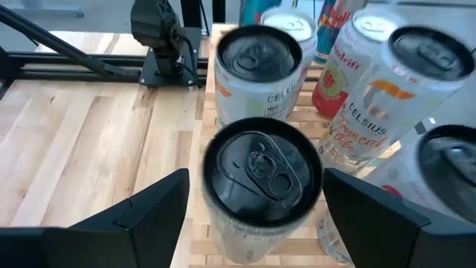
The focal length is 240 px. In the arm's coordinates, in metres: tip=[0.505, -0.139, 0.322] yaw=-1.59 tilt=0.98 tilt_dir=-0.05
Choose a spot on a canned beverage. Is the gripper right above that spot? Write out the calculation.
Canned beverage: pixel (260, 182)
Going straight down, the gripper lands at: (258, 176)
Gap right in the picture: about 0.001 m
Gap up in the picture: about -0.003 m
Picture right, in the arm's axes = (cos(yaw), sin(yaw)) = (cos(-1.59), sin(-1.59)) = (-0.019, -1.000)
Picture up, in the arm's axes = (-sin(yaw), cos(yaw)) = (1.000, -0.019)
Move = gap right * picture right + gap up * picture up = 0.001 * (-0.019, -1.000) + (-0.003) * (1.000, -0.019) = (-0.003, -0.001) m
New position = tip + move = (0.505, -0.139) + (-0.003, -0.001) = (0.502, -0.140) m
Length of the move = sqrt((-0.003)^2 + (-0.001)^2) = 0.003 m
Lined up (within 0.02 m)? 0.003 < 0.02, so yes
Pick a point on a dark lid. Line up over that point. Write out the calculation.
Dark lid: pixel (260, 68)
Going straight down, the gripper lands at: (258, 176)
Gap right in the picture: about 0.004 m
Gap up in the picture: about 0.067 m
Picture right, in the arm's axes = (cos(yaw), sin(yaw)) = (cos(-1.59), sin(-1.59)) = (-0.019, -1.000)
Picture up, in the arm's axes = (-sin(yaw), cos(yaw)) = (1.000, -0.019)
Move = gap right * picture right + gap up * picture up = 0.004 * (-0.019, -1.000) + 0.067 * (1.000, -0.019) = (0.067, -0.005) m
New position = tip + move = (0.505, -0.139) + (0.067, -0.005) = (0.572, -0.144) m
Length of the move = sqrt(0.067^2 + (-0.005)^2) = 0.067 m
Lined up before the move (within 0.02 m)? 0.067 >= 0.02, so no
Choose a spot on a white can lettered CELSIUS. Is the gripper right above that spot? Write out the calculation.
White can lettered CELSIUS: pixel (379, 112)
Going straight down, the gripper lands at: (258, 176)
Gap right in the picture: about 0.100 m
Gap up in the picture: about 0.071 m
Picture right, in the arm's axes = (cos(yaw), sin(yaw)) = (cos(-1.59), sin(-1.59)) = (-0.019, -1.000)
Picture up, in the arm's axes = (-sin(yaw), cos(yaw)) = (1.000, -0.019)
Move = gap right * picture right + gap up * picture up = 0.100 * (-0.019, -1.000) + 0.071 * (1.000, -0.019) = (0.069, -0.101) m
New position = tip + move = (0.505, -0.139) + (0.069, -0.101) = (0.574, -0.240) m
Length of the move = sqrt(0.069^2 + (-0.101)^2) = 0.122 m
Lined up (within 0.02 m)? 0.122 >= 0.02, so no
